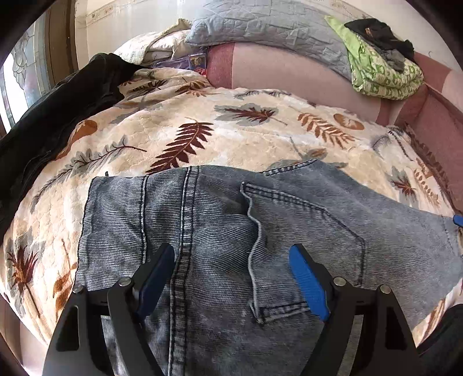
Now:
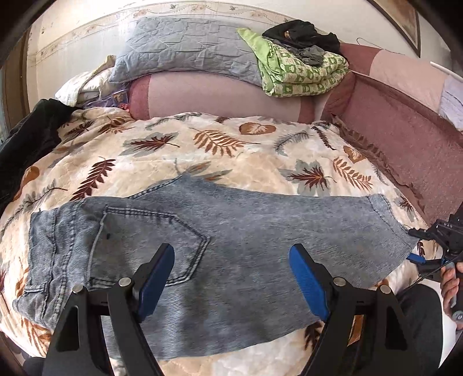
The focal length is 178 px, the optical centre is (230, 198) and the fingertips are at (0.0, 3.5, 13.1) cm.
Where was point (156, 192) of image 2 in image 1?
[291, 174]
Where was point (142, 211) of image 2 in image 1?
[294, 198]
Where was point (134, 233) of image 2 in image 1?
[287, 226]
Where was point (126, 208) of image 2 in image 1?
[274, 191]
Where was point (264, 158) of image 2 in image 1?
[374, 159]
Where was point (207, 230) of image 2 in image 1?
[358, 230]
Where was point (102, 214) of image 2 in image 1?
[239, 194]
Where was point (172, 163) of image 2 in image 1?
[289, 142]
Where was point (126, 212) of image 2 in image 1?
[274, 195]
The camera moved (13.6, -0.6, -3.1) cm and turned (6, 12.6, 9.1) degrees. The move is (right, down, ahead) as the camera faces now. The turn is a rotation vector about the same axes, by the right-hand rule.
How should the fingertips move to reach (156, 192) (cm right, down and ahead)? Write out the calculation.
Same point in image 1: (291, 174)
Lens distortion: too large to triangulate
Depth ≈ 25.1 cm
Right of the camera ≈ -11.2 cm
Down from the camera ≈ -0.9 cm
Offset = (right, down, depth) - fingertips = (-11.2, -0.9, 25.1) - (0.0, 3.5, 13.1) = (-11.2, -4.4, 12.0) cm
Between the fingers? no
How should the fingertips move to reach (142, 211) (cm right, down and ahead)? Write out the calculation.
Same point in image 1: (294, 198)
Lens distortion: too large to triangulate
Depth ≈ 20.9 cm
Right of the camera ≈ -11.3 cm
Down from the camera ≈ 1.6 cm
Offset = (right, down, depth) - fingertips = (-11.3, 1.6, 20.9) - (0.0, 3.5, 13.1) = (-11.3, -1.9, 7.8) cm
Between the fingers? no
